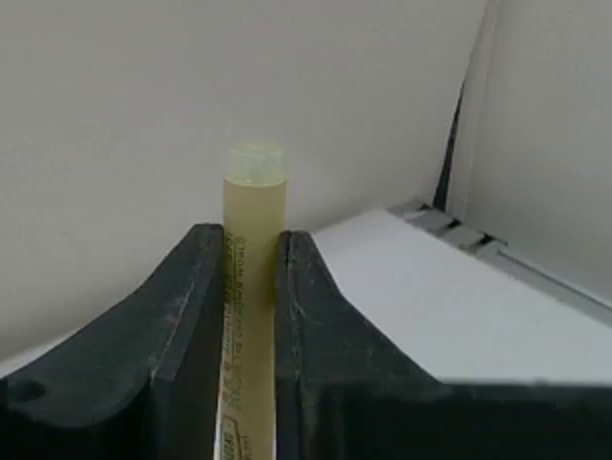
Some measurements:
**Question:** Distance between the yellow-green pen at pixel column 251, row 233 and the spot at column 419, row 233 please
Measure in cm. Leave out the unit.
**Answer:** 44.6

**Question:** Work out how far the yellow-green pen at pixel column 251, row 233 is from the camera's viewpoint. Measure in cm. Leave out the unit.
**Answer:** 14.6

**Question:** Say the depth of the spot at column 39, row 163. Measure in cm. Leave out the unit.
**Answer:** 36.1

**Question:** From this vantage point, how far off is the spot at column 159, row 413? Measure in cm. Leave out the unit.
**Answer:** 7.3

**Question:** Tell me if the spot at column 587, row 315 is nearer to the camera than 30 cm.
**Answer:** no

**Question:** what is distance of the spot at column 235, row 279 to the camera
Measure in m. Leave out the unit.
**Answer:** 0.148

